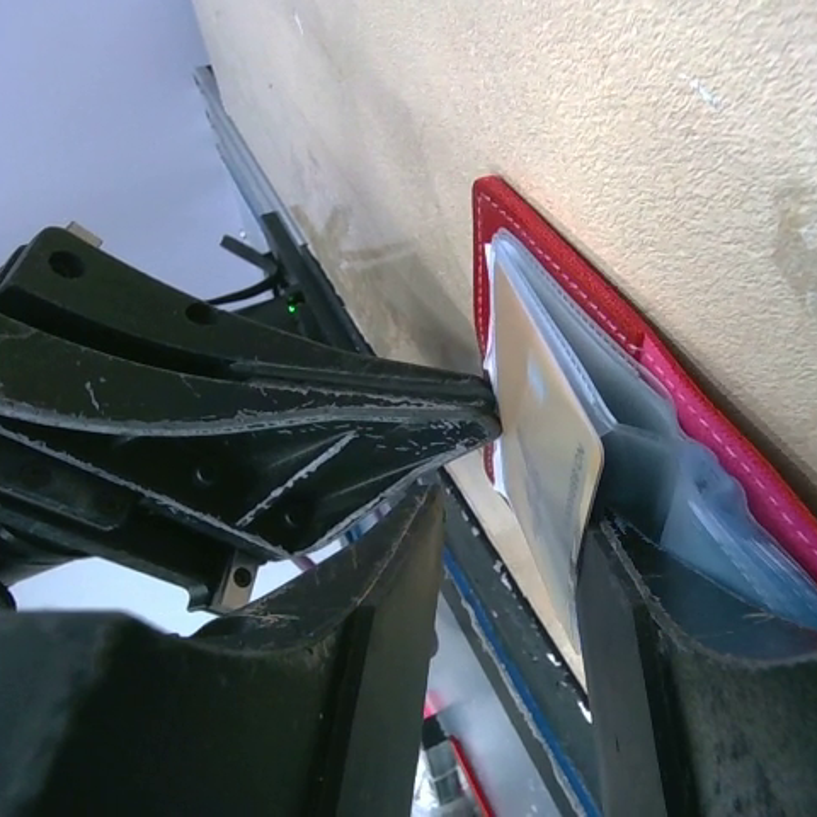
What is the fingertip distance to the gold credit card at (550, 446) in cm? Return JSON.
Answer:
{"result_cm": 2.0}
